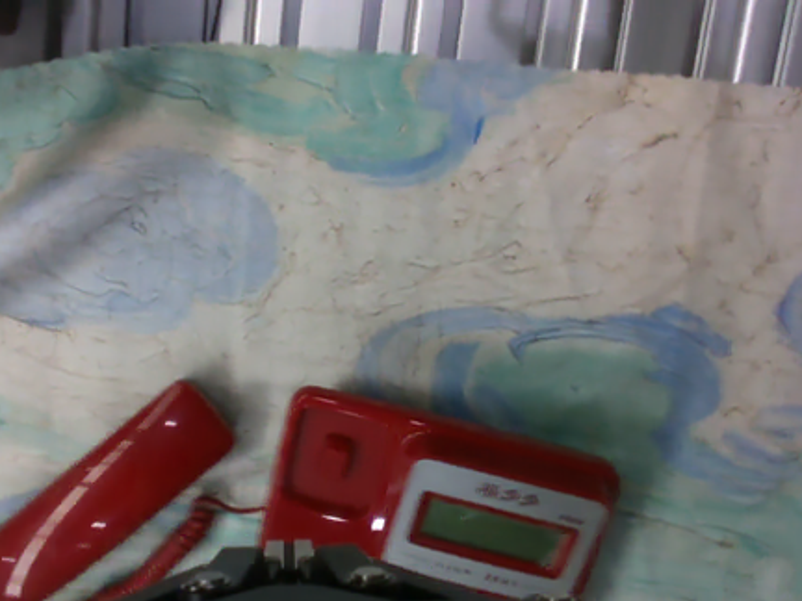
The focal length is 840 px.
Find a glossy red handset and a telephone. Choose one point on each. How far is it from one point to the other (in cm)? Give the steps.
Glossy red handset: at (78, 520), depth ≈ 42.9 cm
Telephone: at (474, 503), depth ≈ 39.1 cm
Difference across the image ≈ 19.5 cm
Depth difference = 42.9 - 39.1 = 3.8 cm
Total distance = sqrt(difference across the image^2 + depth difference^2) = sqrt(19.5^2 + 3.8^2) = 19.9 cm
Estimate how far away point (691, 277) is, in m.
0.42
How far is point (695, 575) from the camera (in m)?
0.45
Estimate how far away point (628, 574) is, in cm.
45.5
